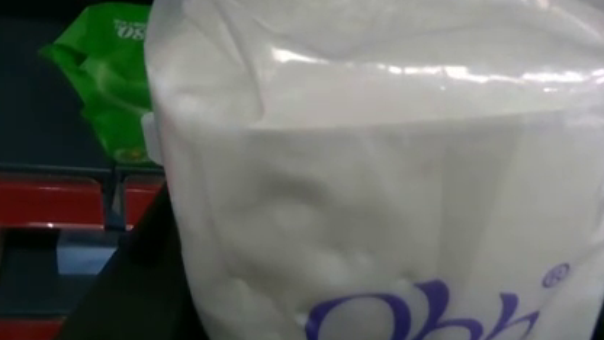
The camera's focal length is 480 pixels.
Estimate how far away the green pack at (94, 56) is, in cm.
28.7
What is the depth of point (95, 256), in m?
0.669
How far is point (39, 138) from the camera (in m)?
0.340
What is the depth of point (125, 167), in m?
0.332
